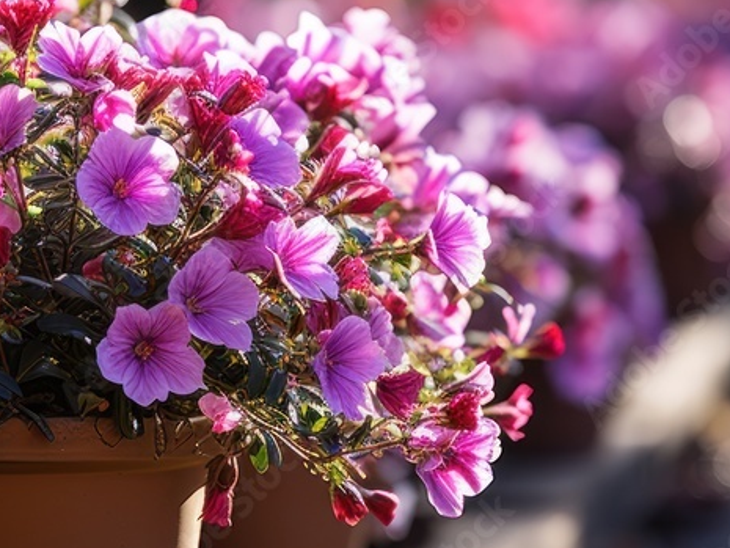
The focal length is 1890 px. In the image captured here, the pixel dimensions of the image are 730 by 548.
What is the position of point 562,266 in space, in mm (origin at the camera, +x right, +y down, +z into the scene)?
(313, -12, 3011)

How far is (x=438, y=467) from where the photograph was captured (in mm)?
1487

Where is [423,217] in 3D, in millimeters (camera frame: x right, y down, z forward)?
(53, -51, 1727)

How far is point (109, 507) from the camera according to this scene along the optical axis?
1.48 m

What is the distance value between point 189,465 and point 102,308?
0.58ft

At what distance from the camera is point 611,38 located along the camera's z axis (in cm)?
539

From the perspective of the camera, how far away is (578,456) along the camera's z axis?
3585mm

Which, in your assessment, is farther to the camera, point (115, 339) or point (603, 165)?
point (603, 165)

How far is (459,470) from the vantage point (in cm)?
149

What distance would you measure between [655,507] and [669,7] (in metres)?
5.14

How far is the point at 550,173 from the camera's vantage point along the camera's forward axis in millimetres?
2711

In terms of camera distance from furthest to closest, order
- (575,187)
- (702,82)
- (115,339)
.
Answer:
(702,82)
(575,187)
(115,339)

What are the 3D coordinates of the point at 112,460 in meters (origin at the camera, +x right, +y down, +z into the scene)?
(-0.20, 0.15, 1.46)

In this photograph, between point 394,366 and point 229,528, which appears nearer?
point 394,366

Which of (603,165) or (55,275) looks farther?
(603,165)

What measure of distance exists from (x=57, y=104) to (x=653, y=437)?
287 cm

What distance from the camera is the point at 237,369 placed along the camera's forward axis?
1469 millimetres

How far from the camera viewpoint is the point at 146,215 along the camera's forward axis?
1.35 metres

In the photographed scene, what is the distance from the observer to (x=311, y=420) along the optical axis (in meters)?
1.45

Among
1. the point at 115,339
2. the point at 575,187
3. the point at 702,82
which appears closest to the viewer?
the point at 115,339

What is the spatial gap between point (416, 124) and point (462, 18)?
377cm

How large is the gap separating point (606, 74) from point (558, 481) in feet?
5.47

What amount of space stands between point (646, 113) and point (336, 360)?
327cm
